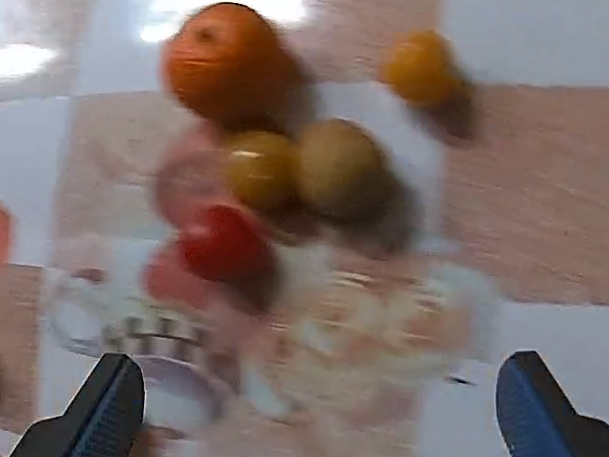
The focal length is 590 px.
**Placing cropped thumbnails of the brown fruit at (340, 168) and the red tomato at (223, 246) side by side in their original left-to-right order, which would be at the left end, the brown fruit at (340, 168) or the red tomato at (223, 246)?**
The red tomato

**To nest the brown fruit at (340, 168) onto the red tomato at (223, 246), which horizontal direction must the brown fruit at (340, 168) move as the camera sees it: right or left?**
Left

